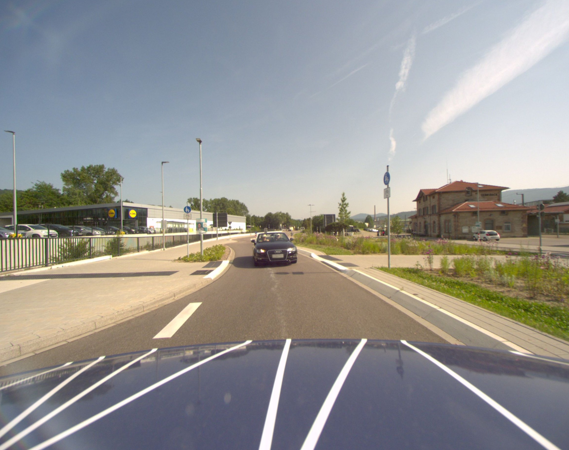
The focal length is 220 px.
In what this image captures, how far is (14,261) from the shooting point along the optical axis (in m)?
16.4

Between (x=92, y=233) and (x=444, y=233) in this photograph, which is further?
(x=444, y=233)

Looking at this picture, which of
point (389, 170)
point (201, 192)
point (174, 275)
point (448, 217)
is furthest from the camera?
point (448, 217)

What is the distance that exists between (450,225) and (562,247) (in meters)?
19.8

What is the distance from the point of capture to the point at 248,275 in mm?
7957

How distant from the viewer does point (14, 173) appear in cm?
1704

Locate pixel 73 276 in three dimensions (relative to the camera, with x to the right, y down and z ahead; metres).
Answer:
(-7.69, 1.89, 8.31)

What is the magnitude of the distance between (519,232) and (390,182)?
137 ft

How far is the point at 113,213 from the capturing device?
48.4 meters

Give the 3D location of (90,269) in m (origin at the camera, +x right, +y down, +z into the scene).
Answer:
(-8.56, 1.98, 10.06)

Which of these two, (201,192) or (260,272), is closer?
(260,272)

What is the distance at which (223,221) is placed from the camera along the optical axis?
4602cm

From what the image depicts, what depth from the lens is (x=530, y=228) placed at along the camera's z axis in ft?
117

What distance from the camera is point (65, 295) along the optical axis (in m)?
5.70

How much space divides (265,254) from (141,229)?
33.4 meters

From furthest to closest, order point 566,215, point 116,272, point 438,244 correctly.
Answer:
point 566,215
point 438,244
point 116,272

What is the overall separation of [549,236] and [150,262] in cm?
5125

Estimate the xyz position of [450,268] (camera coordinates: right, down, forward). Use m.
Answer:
(5.39, 1.40, 7.09)

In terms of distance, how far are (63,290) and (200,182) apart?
7.31 m

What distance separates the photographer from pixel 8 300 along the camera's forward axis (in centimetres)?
546

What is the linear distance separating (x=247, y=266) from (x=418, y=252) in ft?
37.6

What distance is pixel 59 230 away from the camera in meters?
20.2

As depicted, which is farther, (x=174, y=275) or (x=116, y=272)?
(x=116, y=272)
